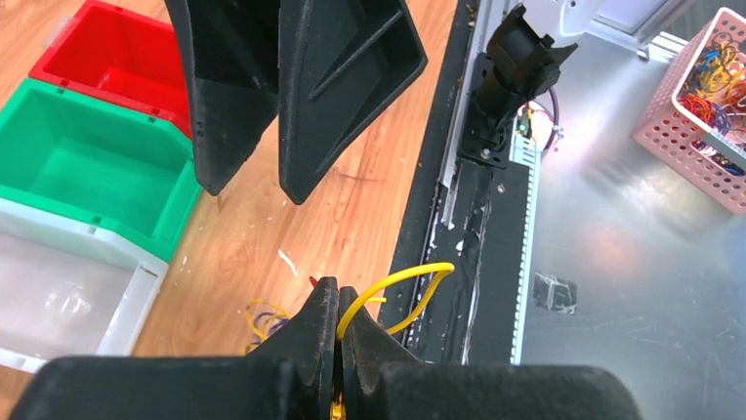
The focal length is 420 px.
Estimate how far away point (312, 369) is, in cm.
7.4
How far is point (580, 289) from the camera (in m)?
0.52
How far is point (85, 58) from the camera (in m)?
0.46
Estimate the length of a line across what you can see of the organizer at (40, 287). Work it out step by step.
True size ≈ 12.3 cm
Edges: (9, 365), (50, 213)
Apparent size = √((50 - 9)² + (365 - 213)²) = 157 px
